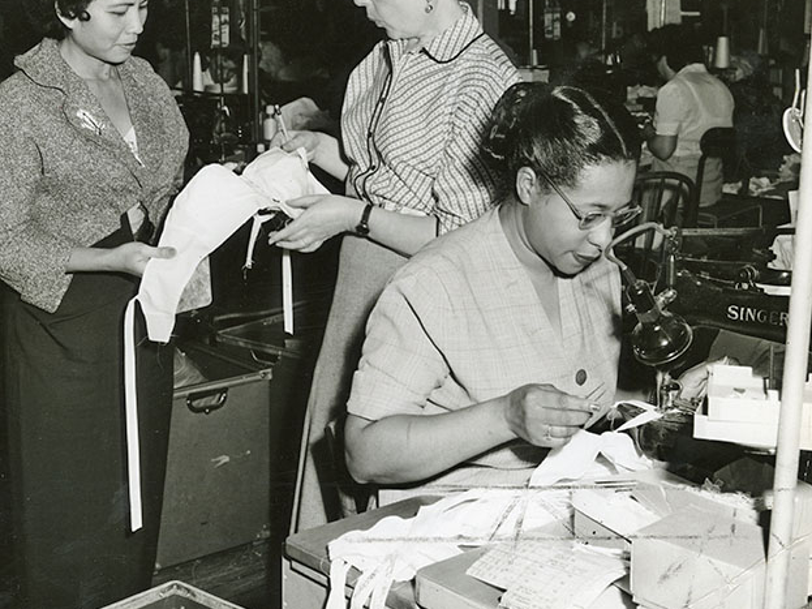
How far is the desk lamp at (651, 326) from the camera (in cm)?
175.1
